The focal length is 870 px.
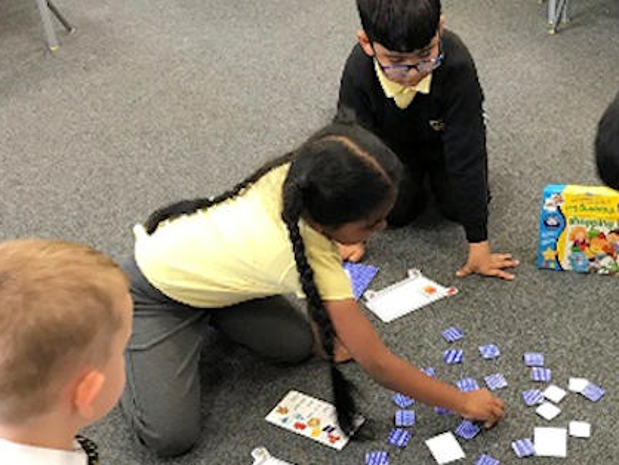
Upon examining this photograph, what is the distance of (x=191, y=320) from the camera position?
7.20 ft

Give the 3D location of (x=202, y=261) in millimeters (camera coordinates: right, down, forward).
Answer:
(-242, 67, 2026)

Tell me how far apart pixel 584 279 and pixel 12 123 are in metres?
2.41

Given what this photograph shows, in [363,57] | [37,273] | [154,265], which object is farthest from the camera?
[363,57]

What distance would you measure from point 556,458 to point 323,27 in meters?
2.81

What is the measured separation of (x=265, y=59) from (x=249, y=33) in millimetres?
346

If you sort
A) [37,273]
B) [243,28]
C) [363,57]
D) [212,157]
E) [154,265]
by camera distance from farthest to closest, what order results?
[243,28], [212,157], [363,57], [154,265], [37,273]

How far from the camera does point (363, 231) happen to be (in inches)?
69.3

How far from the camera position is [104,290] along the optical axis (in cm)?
114

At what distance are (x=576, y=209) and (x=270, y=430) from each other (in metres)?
1.02

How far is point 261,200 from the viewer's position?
75.8 inches

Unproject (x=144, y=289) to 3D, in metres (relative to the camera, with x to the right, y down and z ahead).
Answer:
(-0.40, 0.14, 2.17)

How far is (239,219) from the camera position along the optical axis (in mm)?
1959

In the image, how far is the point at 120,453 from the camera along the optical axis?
6.98 feet

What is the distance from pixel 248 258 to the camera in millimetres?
1940

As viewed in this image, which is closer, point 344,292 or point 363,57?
point 344,292

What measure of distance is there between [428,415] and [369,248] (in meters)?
0.76

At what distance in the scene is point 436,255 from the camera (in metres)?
2.65

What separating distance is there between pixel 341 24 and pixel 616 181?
3.10 meters

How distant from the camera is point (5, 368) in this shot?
3.50 ft

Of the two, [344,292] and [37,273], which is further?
[344,292]

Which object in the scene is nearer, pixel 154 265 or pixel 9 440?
pixel 9 440

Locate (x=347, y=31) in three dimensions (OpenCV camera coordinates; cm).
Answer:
(18, -94, 418)
